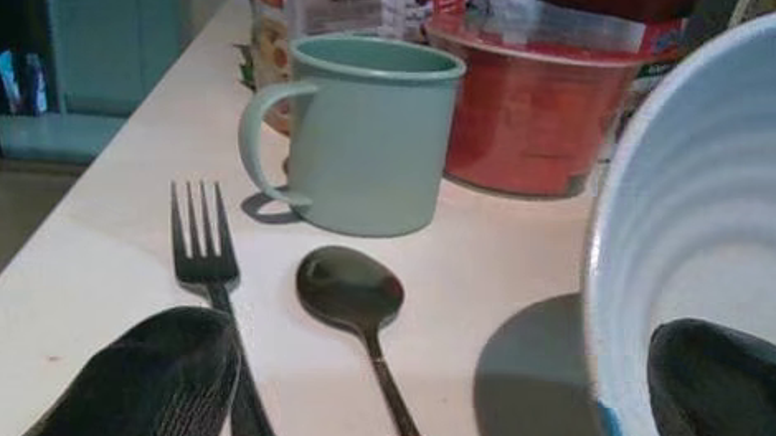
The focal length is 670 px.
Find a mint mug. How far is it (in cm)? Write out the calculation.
Pixel: (373, 101)
Endpoints: (244, 109), (444, 152)
Apparent span = √((444 - 244)² + (152 - 109)²) = 205 px
Physical span ≈ 9.8 cm
Depth = focal length × physical span / apparent span = 670 × 9.8 / 205 = 32.0 cm
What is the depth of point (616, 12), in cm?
43.1
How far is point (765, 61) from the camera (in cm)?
16.3
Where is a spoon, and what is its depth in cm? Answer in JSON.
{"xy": [347, 291], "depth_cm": 27.3}
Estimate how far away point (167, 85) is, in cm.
51.2
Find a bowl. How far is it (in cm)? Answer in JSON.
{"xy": [755, 208], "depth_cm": 19.6}
